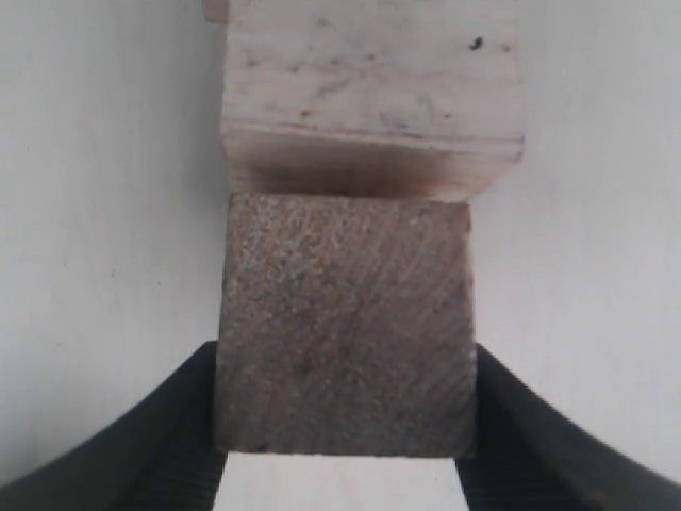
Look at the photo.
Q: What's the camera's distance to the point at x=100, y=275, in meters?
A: approx. 0.142 m
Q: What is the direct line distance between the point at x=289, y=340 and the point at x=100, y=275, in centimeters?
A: approx. 7.4 cm
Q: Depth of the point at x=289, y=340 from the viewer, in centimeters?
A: approx. 9.4 cm
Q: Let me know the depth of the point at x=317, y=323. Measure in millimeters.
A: approx. 95 mm
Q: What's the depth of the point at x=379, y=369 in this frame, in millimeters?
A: approx. 94 mm
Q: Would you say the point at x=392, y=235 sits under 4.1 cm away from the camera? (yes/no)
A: no
